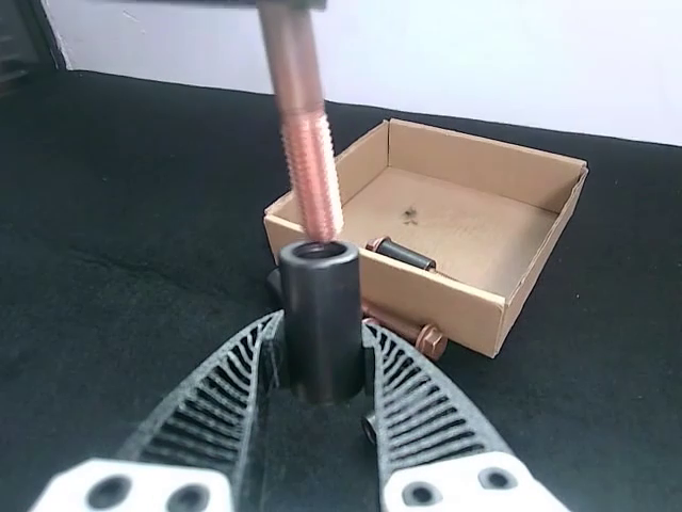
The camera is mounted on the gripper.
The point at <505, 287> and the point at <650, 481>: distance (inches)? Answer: 4.9 inches
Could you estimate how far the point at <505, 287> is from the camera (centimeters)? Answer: 30.2 centimeters
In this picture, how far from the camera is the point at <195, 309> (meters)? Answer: 0.315 meters
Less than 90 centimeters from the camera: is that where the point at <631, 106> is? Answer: Yes
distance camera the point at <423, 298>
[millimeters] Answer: 261 millimeters
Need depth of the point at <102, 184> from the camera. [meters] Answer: 0.456 meters
